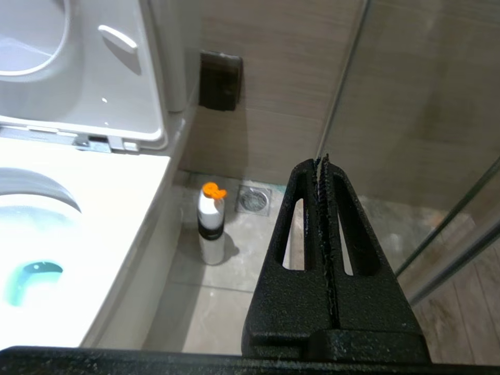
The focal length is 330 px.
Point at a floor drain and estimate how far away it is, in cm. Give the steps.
Pixel: (253, 196)
Edges: (237, 198), (268, 202)
Size in the image = sqrt((268 - 237)**2 + (202 - 198)**2) = 31 px
True size ~ 9.3 cm
Distance = focal length * true size / size in the image = 330 * 9.3 / 31 = 99.0 cm
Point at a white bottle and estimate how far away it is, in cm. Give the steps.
Pixel: (211, 197)
Edges: (198, 223), (223, 224)
Size in the image = sqrt((223 - 198)**2 + (224 - 223)**2) = 25 px
True size ~ 5.4 cm
Distance = focal length * true size / size in the image = 330 * 5.4 / 25 = 71.3 cm
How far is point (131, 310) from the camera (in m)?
0.536
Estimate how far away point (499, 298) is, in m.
0.891
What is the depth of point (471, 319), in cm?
83.7
